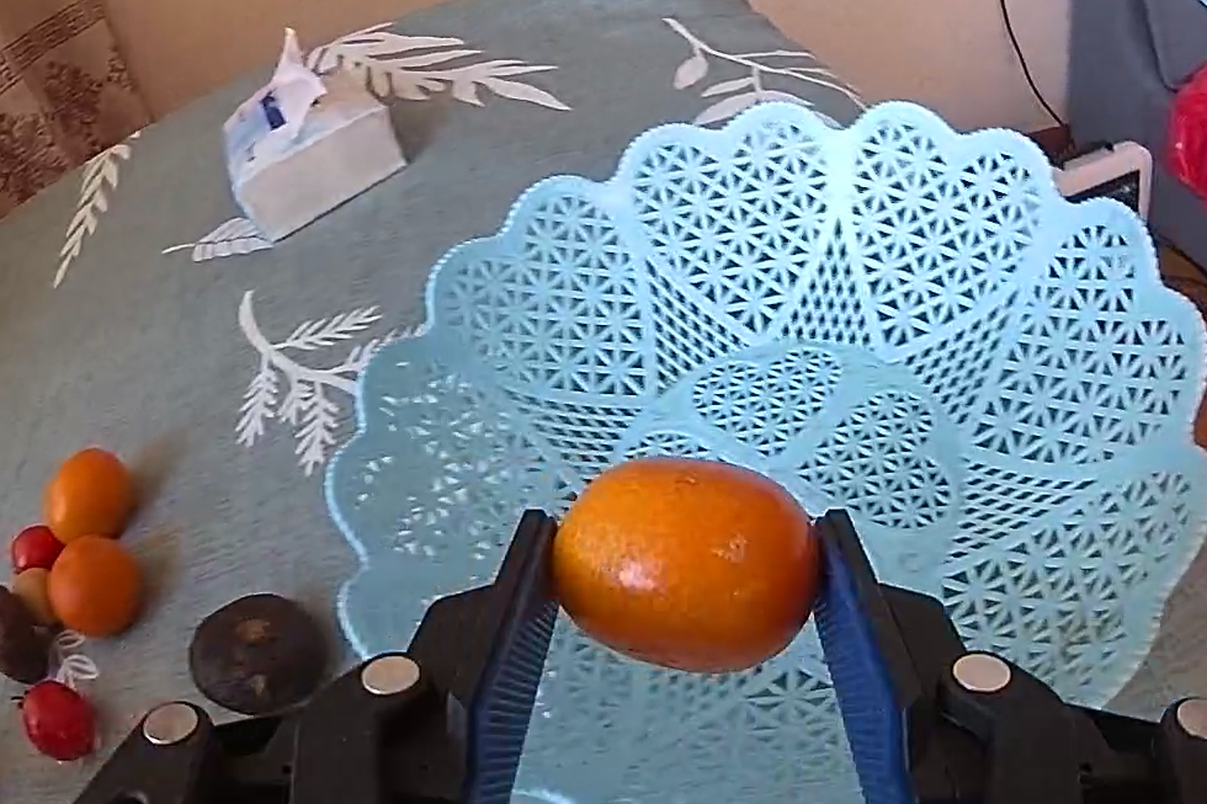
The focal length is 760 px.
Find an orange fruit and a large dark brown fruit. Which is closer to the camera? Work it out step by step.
Orange fruit: at (676, 560), depth ≈ 10.0 cm
Large dark brown fruit: at (259, 650), depth ≈ 17.8 cm
Compare the depths: 10.0 < 17.8
Answer: orange fruit
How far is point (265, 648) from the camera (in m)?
0.179
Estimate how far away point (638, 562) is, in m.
0.101
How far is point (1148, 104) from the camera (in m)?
1.177
